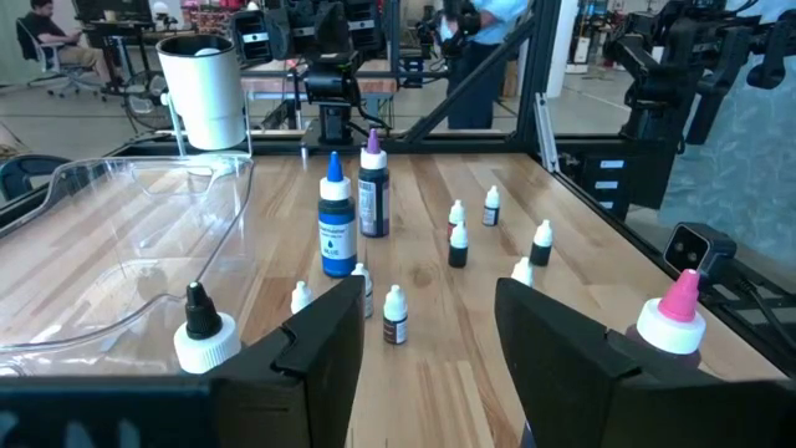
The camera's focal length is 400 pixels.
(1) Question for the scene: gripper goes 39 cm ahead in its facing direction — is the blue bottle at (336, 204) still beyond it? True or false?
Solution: False.
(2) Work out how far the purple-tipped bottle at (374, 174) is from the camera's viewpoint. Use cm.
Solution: 43.5
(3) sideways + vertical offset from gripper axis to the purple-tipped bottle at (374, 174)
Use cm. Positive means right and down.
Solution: (-3.9, 3.9)
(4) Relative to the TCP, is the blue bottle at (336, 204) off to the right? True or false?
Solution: False.
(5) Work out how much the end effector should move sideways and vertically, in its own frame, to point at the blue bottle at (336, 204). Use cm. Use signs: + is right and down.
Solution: (-6.9, 4.8)
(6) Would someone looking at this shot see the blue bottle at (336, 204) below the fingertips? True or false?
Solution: False.
